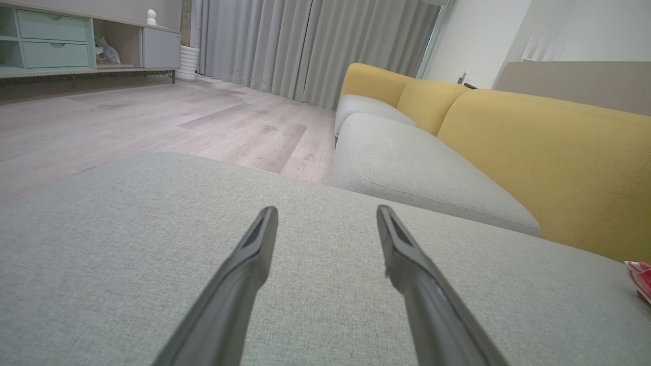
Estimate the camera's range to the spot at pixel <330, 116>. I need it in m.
3.07 meters.
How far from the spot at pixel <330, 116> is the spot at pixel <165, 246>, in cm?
303 centimeters.
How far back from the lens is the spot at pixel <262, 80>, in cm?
342 centimeters.
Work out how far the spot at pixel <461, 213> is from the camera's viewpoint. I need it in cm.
61 centimeters.
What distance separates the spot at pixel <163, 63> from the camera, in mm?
2214 millimeters.
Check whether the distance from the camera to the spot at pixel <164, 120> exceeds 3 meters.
No.
